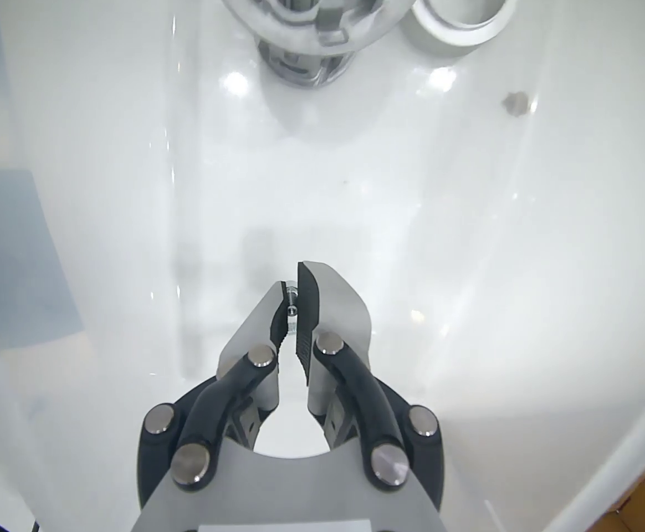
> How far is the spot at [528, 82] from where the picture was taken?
About 12.6 cm
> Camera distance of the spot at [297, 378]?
About 17.4 cm
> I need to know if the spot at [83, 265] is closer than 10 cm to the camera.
No
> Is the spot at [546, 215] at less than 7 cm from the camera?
No
